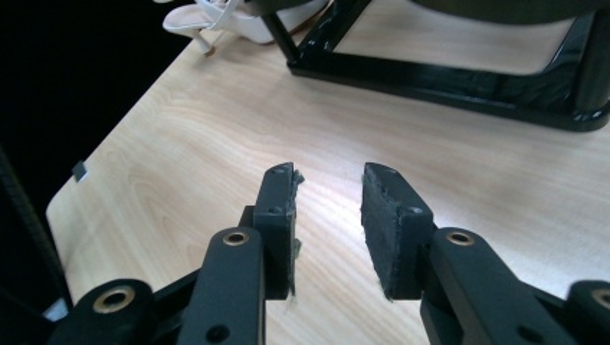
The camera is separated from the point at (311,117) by 297 millimetres.
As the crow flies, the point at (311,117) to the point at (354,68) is 59 millimetres.
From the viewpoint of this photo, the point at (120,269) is 317 millimetres away.
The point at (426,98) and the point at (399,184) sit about 178 millimetres from each other.
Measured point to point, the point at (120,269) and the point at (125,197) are 97 millimetres apart.
